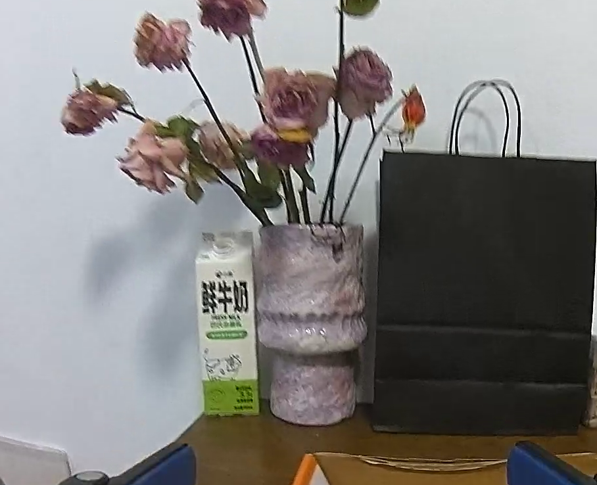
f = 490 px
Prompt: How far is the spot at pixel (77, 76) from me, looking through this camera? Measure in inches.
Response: 29.3 in

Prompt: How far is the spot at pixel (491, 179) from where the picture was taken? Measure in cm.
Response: 52.1 cm

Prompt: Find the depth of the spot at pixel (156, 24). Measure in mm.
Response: 491 mm

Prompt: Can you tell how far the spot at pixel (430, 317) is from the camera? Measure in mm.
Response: 536 mm

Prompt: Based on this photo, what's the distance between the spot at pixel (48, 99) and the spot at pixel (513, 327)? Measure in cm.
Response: 82.2 cm

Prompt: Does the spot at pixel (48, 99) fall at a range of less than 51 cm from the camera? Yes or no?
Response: No

